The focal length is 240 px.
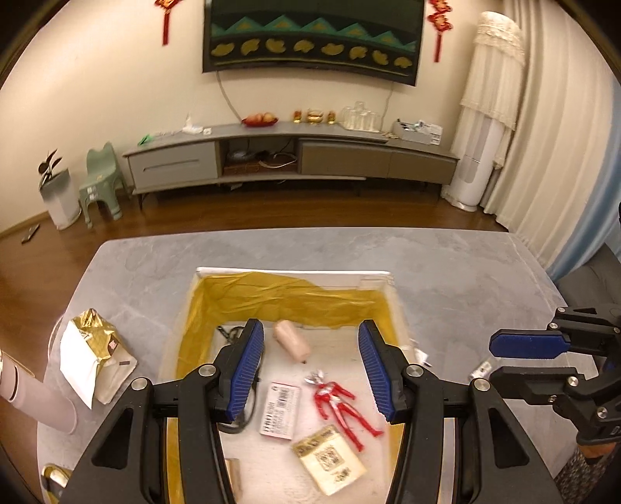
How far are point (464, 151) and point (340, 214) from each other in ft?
3.668

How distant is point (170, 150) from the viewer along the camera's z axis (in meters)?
1.101

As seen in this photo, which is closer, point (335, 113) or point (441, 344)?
point (441, 344)

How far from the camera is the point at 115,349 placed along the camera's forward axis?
223 mm

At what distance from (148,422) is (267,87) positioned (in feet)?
5.535

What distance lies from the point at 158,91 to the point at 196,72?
293 mm

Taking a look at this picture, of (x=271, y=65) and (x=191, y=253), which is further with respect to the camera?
(x=271, y=65)

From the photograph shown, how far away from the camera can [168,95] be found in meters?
1.082

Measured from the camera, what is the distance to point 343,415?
247 mm

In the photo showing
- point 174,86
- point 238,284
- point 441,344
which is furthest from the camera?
point 174,86

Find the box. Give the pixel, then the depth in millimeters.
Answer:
(392,310), 246 millimeters

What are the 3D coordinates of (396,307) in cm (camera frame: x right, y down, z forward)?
(9.3, 4.9, 24.3)

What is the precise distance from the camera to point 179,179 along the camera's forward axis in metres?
1.243

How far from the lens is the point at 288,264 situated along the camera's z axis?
433 mm

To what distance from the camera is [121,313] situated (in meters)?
0.316

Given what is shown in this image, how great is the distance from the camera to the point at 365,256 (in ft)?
1.521

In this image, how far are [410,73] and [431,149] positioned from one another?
592 mm

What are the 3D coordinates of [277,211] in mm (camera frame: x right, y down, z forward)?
(-196, -306, 1392)
